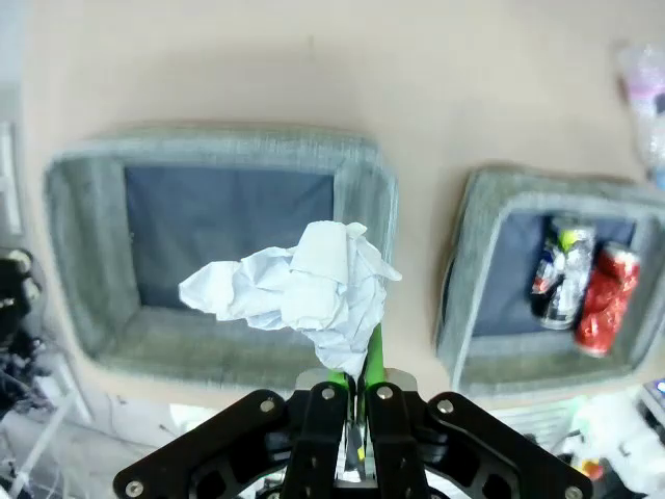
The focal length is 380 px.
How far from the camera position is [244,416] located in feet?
0.33

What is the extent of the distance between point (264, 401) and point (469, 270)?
0.25m

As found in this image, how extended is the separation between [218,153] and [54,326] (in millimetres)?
1827

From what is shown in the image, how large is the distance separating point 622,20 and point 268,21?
0.37 m

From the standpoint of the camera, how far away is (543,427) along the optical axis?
0.71m

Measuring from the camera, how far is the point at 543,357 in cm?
41.4

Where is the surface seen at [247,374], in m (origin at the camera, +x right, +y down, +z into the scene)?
(-0.085, 0.114, 0.341)

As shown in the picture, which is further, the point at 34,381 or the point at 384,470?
the point at 34,381

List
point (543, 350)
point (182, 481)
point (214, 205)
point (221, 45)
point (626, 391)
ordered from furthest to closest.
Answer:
point (626, 391) → point (543, 350) → point (214, 205) → point (221, 45) → point (182, 481)

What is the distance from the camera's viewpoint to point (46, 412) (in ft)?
5.52

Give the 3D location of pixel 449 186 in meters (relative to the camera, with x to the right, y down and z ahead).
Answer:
(0.105, -0.064, 0.340)

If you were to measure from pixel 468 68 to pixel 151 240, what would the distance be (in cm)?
34.7

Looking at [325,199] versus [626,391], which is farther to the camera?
[626,391]

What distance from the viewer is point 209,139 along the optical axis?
242mm

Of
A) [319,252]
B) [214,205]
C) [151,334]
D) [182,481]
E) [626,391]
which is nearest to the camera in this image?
[182,481]

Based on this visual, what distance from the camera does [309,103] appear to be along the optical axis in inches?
12.10

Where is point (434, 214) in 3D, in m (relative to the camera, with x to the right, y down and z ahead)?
(0.093, -0.038, 0.351)

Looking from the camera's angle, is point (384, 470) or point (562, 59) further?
point (562, 59)

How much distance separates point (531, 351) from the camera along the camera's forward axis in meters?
0.42

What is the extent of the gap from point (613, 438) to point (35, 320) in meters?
2.26

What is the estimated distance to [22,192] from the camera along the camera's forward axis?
1.19m

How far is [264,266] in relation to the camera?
12.0 centimetres

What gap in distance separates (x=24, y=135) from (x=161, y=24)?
0.20 meters
